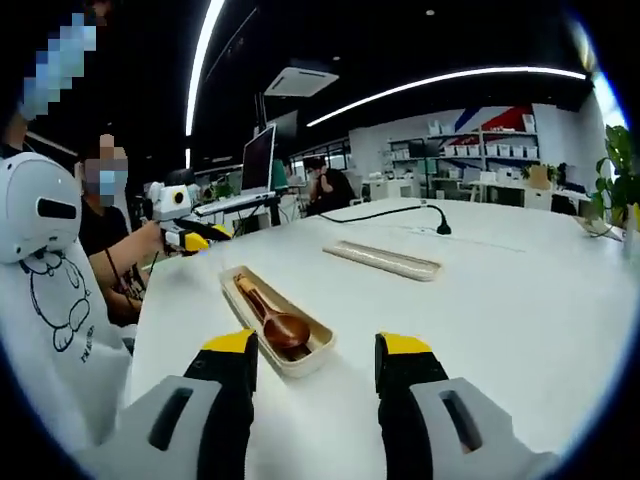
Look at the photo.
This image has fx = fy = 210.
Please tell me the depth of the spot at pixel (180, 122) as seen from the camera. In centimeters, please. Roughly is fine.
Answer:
321 centimeters
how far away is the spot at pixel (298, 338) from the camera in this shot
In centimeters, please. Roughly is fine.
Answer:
16 centimeters
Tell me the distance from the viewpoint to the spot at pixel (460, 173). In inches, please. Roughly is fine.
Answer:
150 inches
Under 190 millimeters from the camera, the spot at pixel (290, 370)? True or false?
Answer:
true
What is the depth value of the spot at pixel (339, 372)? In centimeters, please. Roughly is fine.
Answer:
14 centimeters
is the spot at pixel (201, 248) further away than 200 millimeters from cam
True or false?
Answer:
true
